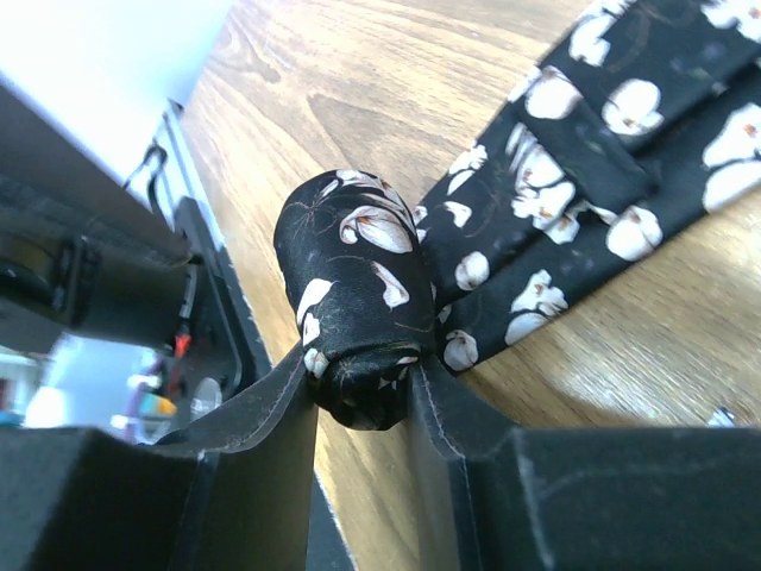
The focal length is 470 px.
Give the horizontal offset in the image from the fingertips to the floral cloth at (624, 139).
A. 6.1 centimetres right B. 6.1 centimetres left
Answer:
A
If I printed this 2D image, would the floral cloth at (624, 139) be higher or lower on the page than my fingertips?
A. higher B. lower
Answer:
A
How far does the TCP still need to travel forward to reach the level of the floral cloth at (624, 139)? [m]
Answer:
0.012 metres.
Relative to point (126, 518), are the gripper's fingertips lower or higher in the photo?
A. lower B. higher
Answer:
B
